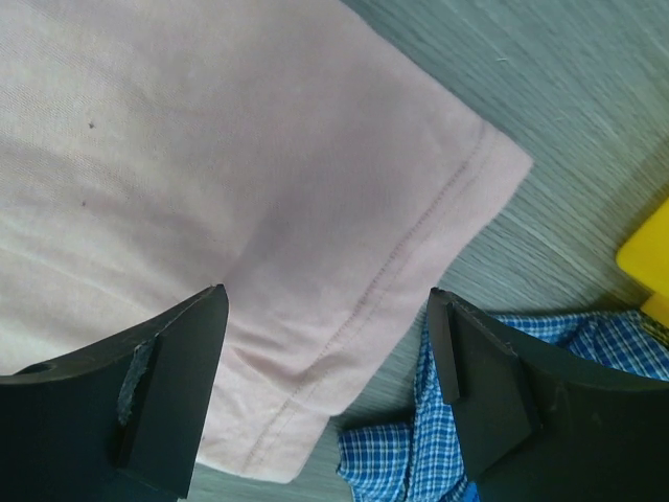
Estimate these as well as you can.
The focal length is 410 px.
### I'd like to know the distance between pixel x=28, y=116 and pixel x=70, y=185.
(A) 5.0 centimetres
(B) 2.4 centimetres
(B) 2.4 centimetres

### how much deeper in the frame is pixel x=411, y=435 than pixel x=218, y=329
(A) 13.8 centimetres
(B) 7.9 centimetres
(B) 7.9 centimetres

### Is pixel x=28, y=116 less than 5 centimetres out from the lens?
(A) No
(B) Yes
(A) No

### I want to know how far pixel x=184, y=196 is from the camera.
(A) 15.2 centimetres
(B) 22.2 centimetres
(A) 15.2 centimetres

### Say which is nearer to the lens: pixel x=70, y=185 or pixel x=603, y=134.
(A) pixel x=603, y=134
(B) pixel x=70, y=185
(B) pixel x=70, y=185

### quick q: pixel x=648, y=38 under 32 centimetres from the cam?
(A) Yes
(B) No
(A) Yes

